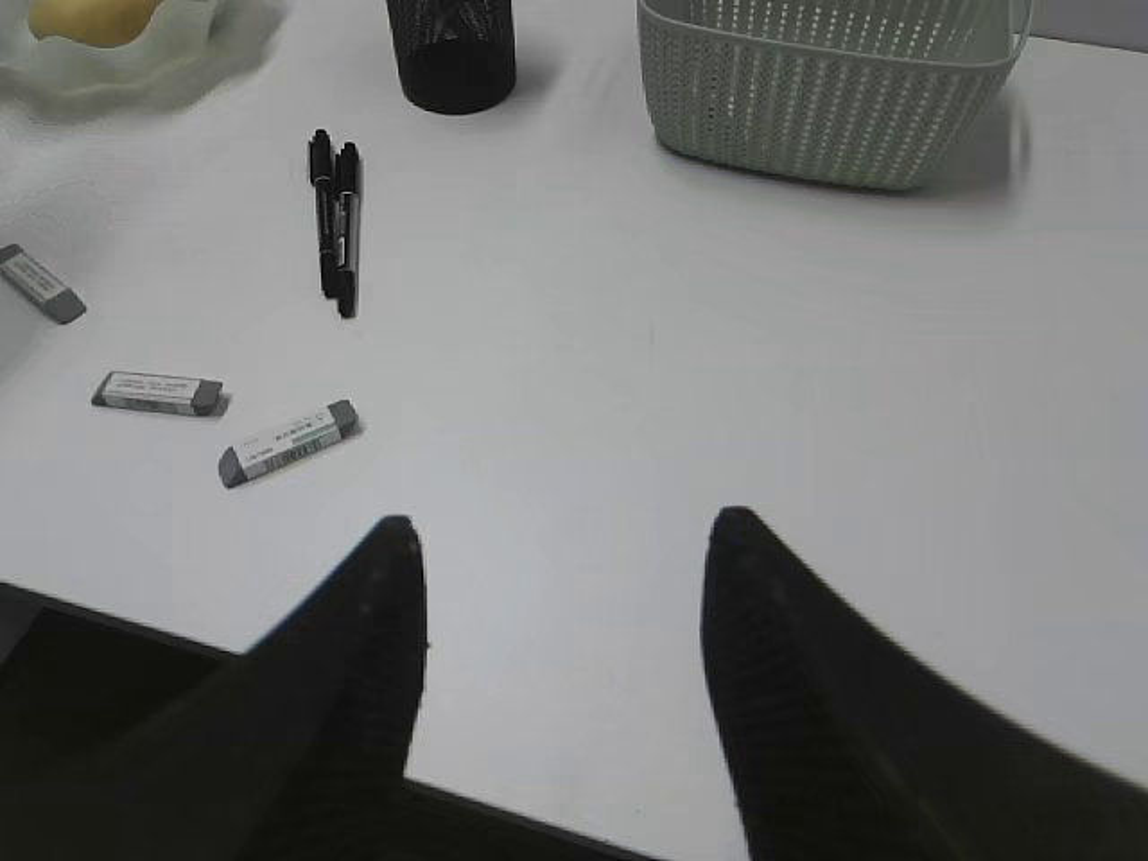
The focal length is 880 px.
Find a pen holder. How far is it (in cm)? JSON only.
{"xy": [452, 43], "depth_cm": 52.6}
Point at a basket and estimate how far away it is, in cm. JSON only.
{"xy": [827, 90], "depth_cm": 45.2}
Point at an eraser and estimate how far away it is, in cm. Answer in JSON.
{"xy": [320, 429], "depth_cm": 39.5}
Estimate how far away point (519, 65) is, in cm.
58.5
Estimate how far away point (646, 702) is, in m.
0.33
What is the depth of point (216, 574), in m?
0.36
